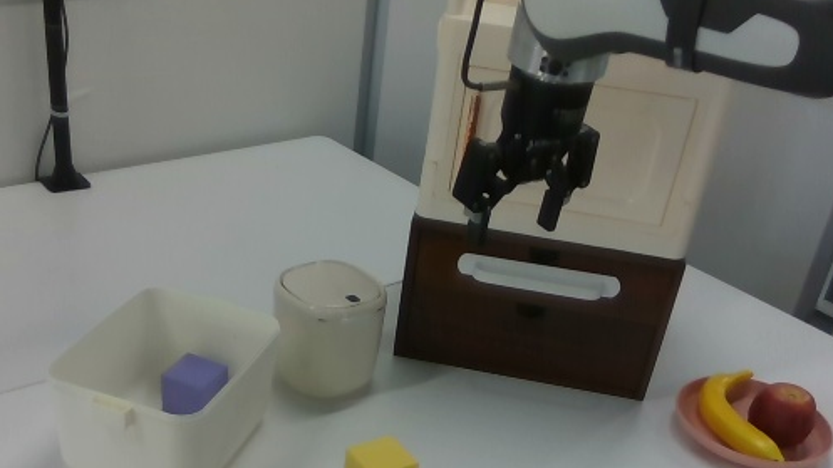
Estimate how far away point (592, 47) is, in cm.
72.2
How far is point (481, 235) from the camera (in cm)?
96.6
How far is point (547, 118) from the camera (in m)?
0.891
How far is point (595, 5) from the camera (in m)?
0.700
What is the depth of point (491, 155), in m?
0.906
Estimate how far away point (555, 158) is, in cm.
94.3
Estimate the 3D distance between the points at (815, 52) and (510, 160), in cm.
33.8
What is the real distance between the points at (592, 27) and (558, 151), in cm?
24.7
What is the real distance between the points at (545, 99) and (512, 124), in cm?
4.0
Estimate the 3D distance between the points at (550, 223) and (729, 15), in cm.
38.3
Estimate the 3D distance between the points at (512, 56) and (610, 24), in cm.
19.2
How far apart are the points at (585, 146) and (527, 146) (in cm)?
7.8
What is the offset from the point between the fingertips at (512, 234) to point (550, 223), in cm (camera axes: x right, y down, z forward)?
4.0, -1.2, 1.2
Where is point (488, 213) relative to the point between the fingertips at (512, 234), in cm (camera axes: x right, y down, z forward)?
-3.0, -1.1, -5.1
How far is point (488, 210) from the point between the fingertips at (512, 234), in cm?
6.5
